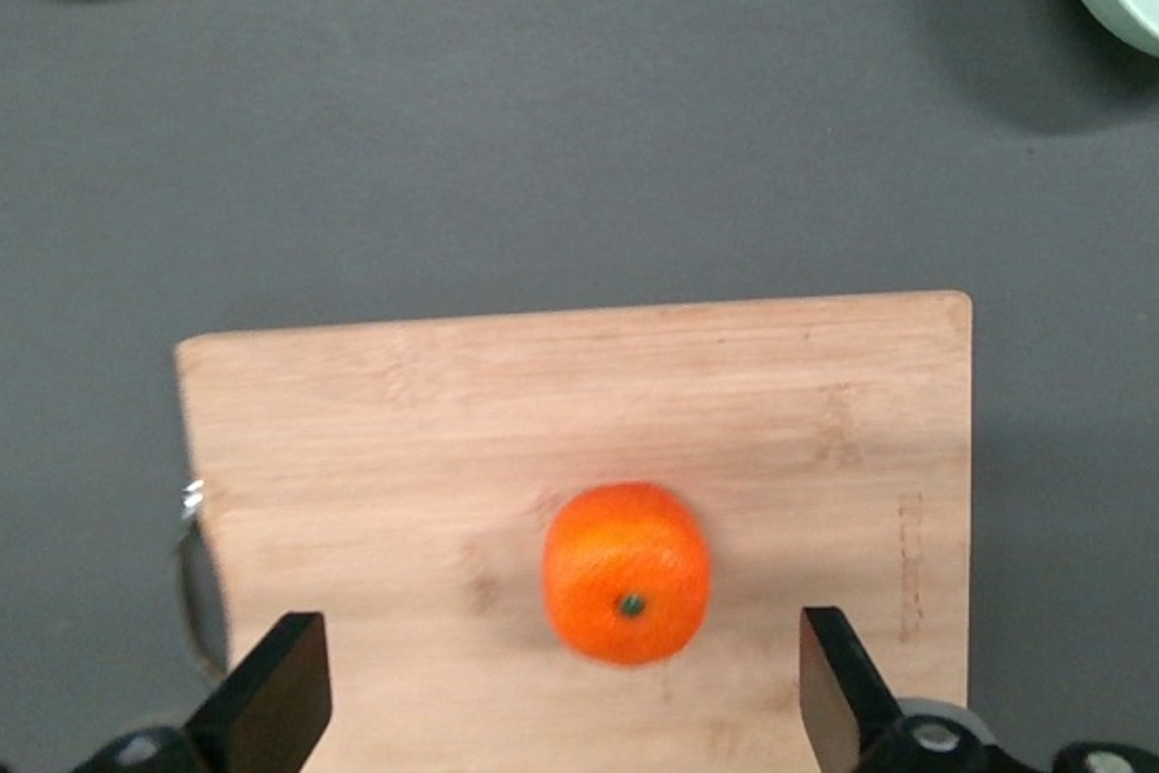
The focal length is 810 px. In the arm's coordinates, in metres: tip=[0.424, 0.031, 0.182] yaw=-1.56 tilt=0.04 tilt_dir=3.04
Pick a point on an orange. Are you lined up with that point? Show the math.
Orange: at (623, 556)
Spot straight below the gripper: (596, 449)
Offset right in the picture ≈ 0.011 m
Offset up in the picture ≈ -0.027 m
Picture right, in the arm's axes = (cos(yaw), sin(yaw)) = (cos(-1.56), sin(-1.56)) = (0.011, -1.000)
Picture up, in the arm's axes = (-sin(yaw), cos(yaw)) = (1.000, 0.011)
Move = offset right * picture right + offset up * picture up = 0.011 * (0.011, -1.000) + (-0.027) * (1.000, 0.011) = (-0.027, -0.011) m
New position = tip + move = (0.424, 0.031) + (-0.027, -0.011) = (0.397, 0.020) m
Length of the move = sqrt((-0.027)^2 + (-0.011)^2) = 0.029 m
Lined up (within 0.02 m)? 0.029 >= 0.02, so no
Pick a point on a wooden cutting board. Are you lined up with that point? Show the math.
Wooden cutting board: at (387, 466)
Spot straight below the gripper: (596, 449)
Offset right in the picture ≈ -0.089 m
Offset up in the picture ≈ -0.006 m
Picture right, in the arm's axes = (cos(yaw), sin(yaw)) = (cos(-1.56), sin(-1.56)) = (0.011, -1.000)
Picture up, in the arm's axes = (-sin(yaw), cos(yaw)) = (1.000, 0.011)
Move = offset right * picture right + offset up * picture up = -0.089 * (0.011, -1.000) + (-0.006) * (1.000, 0.011) = (-0.007, 0.089) m
New position = tip + move = (0.424, 0.031) + (-0.007, 0.089) = (0.417, 0.120) m
Length of the move = sqrt((-0.007)^2 + 0.089^2) = 0.089 m
Lined up (within 0.02 m)? 0.089 >= 0.02, so no
